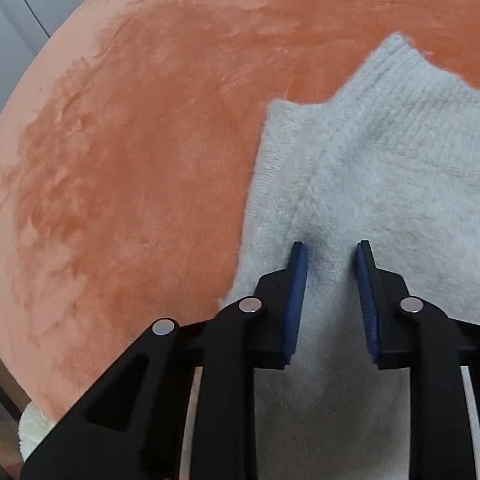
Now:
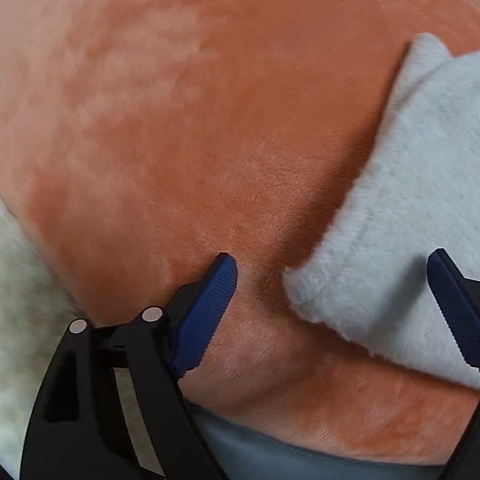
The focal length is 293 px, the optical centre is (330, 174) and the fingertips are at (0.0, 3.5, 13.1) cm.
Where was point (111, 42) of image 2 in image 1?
[31, 293]
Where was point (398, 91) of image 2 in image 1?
[248, 221]
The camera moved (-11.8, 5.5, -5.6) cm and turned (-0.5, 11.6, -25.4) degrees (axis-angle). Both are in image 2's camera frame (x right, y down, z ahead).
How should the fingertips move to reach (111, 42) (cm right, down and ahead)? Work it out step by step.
In image 1: (31, 293)
Lens distortion: too large to triangulate
Depth ≈ 11.6 cm
Right of the camera ≈ -12.1 cm
Down from the camera ≈ -7.3 cm
From the fingertips = (right, down, depth) - fingertips = (-12.1, -7.3, 11.6) - (0.0, 3.5, 13.1) = (-12.1, -10.8, -1.5) cm
Between the fingers? no
